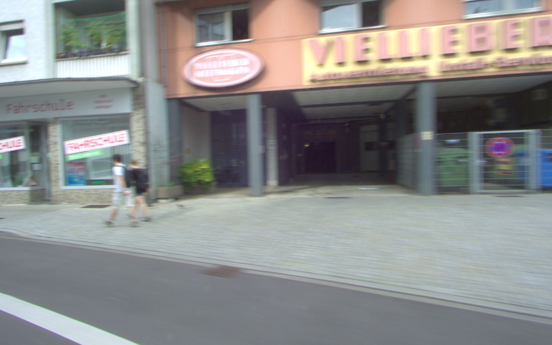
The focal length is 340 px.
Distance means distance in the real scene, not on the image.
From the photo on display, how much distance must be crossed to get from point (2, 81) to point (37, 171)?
3351 millimetres

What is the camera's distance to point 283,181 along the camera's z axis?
17.4m

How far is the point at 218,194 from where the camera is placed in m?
12.5

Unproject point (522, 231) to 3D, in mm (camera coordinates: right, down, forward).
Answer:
(4624, 1057, 6602)

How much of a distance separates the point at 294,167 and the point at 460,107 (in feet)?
32.9

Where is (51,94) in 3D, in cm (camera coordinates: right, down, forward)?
(-790, -265, 1131)

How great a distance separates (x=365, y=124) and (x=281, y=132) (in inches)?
369

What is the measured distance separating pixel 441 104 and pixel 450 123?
12.8 ft

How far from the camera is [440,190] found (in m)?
11.3

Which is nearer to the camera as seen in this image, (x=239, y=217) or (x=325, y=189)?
(x=239, y=217)

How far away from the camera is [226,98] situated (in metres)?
12.7

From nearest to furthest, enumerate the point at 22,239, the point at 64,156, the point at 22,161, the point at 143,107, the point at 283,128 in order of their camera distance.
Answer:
the point at 22,239, the point at 143,107, the point at 64,156, the point at 22,161, the point at 283,128

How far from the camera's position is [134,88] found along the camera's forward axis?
35.7 ft

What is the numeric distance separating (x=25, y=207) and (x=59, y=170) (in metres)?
1.59

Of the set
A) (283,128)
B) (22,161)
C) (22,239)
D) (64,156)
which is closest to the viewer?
(22,239)

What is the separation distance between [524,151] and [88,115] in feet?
46.4

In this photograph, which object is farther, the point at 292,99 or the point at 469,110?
the point at 469,110

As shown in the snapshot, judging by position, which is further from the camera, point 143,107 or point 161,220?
point 143,107

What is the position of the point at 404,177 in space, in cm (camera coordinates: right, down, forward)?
(508, 19, 1358)

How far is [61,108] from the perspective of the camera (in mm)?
11284

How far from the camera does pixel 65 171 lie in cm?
1155

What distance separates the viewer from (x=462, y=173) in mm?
11031

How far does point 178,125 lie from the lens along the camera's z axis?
12184 millimetres
